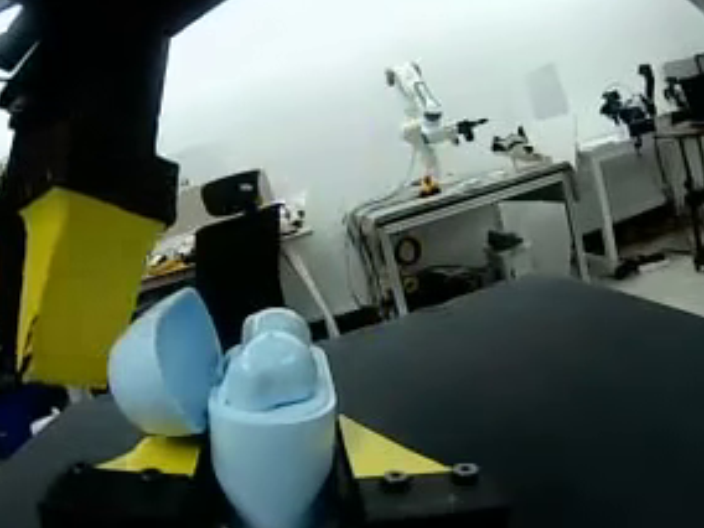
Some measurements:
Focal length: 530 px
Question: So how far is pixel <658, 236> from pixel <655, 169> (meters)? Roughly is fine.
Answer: Around 0.5 m, point to point.

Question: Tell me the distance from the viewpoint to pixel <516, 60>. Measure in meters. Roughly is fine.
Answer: Close to 3.0 m.

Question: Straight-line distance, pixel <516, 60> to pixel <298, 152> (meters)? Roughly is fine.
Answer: ~1.5 m

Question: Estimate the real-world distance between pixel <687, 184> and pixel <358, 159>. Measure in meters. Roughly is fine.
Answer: 1.9 m

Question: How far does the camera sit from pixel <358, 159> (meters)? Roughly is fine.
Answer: 3.0 m, roughly.

